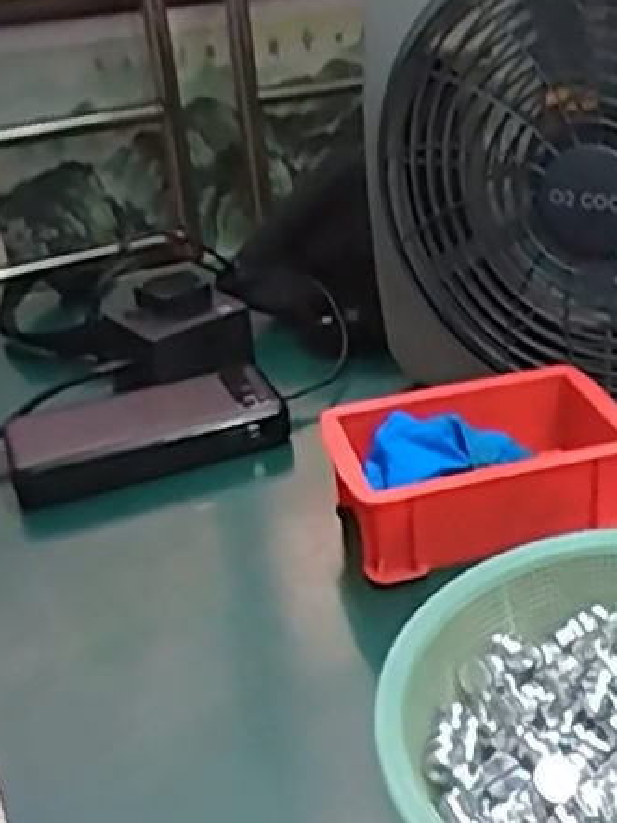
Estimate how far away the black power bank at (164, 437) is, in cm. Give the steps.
Edges: (8, 469), (284, 401)
Real size ≈ 16.4 cm
Size in the image = √((284 - 8)² + (469 - 401)²) = 284 px
Focal length ≈ 1070 px
Depth = focal length · real size / size in the image = 1070 · 16.4 / 284 = 61.8 cm
